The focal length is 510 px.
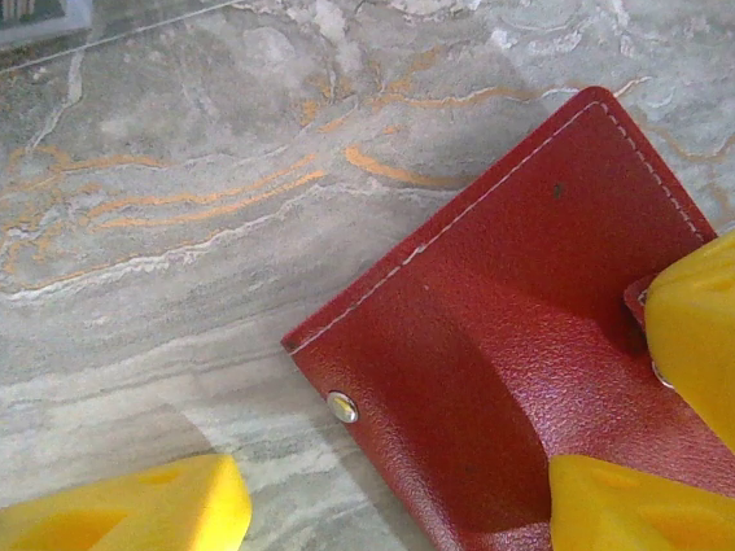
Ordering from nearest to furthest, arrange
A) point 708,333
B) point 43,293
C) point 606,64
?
point 708,333, point 43,293, point 606,64

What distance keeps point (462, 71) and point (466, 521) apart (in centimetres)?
8.9

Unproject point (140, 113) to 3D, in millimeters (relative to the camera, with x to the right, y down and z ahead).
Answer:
(-41, -29, 94)

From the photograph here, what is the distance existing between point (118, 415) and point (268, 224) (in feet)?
0.14

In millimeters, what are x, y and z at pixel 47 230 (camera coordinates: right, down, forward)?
(-56, -8, 89)

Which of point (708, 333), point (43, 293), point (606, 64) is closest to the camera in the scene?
point (708, 333)

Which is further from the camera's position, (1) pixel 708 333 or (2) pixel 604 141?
(2) pixel 604 141

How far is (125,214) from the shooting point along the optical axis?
92 millimetres

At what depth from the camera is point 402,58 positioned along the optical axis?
0.10m

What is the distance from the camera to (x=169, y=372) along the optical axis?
91mm

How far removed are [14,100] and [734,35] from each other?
155 millimetres

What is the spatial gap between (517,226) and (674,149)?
1.99 inches

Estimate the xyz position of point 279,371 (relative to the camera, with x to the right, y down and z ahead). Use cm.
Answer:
(-1.6, 1.8, 9.5)

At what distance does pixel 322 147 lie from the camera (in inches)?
3.92

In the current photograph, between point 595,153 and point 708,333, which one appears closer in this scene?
point 708,333

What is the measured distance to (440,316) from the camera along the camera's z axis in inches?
3.64

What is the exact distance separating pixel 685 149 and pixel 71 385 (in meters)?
0.14

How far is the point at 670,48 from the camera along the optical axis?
0.12 m

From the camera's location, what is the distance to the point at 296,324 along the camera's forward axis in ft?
0.32

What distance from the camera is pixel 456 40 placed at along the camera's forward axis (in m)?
0.11

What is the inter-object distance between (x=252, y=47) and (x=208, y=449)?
0.249 feet

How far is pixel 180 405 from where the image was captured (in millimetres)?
91
